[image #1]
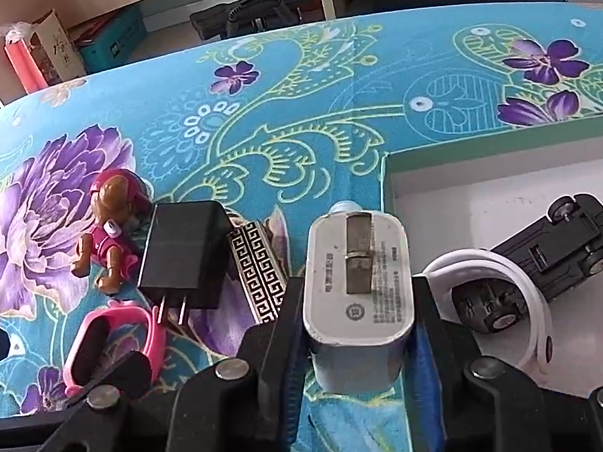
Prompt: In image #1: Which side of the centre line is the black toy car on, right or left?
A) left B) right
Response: B

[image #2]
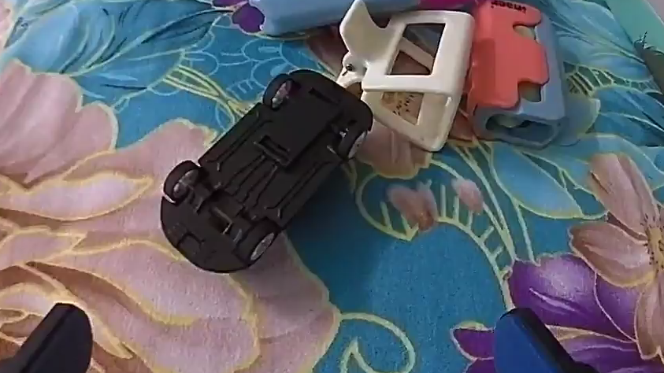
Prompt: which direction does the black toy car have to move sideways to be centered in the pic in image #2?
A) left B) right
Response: B

